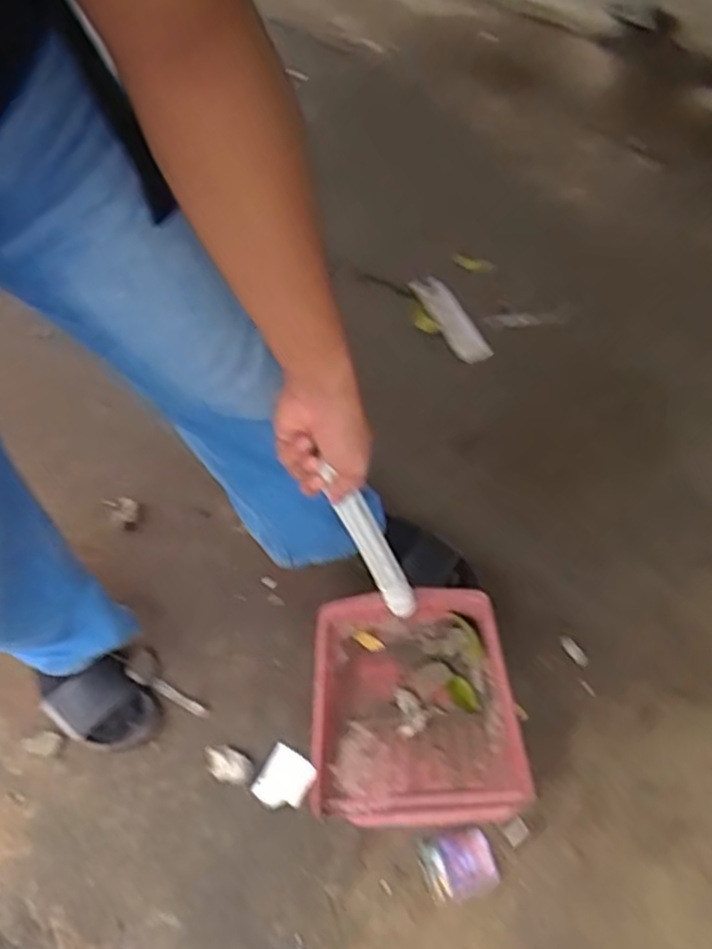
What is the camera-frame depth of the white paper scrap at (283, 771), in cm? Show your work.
Opposite edges: (300, 753), (268, 808)
Actual size across the line of sight ≈ 8.9 cm
Size in pixels = sqrt((300 - 268)^2 + (808 - 753)^2) = 64 px
Focal length ≈ 740 px
Distance = focal length * actual size / size in pixels = 740 * 8.9 / 64 = 102.9 cm
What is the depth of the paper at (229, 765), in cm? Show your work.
Opposite edges: (207, 765), (254, 765)
Actual size across the line of sight ≈ 6.7 cm
Size in pixels = 254 - 207 = 47 px
Distance = focal length * actual size / size in pixels = 740 * 6.7 / 47 = 105.5 cm
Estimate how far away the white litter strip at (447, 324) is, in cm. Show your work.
Opposite edges: (423, 278), (481, 362)
Actual size across the line of sight ≈ 21.0 cm
Size in pixels = sqrt((481 - 423)^2 + (362 - 278)^2) = 102 px
Distance = focal length * actual size / size in pixels = 740 * 21.0 / 102 = 152.4 cm
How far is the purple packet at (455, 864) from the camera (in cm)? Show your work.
Opposite edges: (424, 876), (493, 853)
Actual size across the line of sight ≈ 9.8 cm
Size in pixels = sqrt((493 - 424)^2 + (876 - 853)^2) = 73 px
Distance = focal length * actual size / size in pixels = 740 * 9.8 / 73 = 99.3 cm
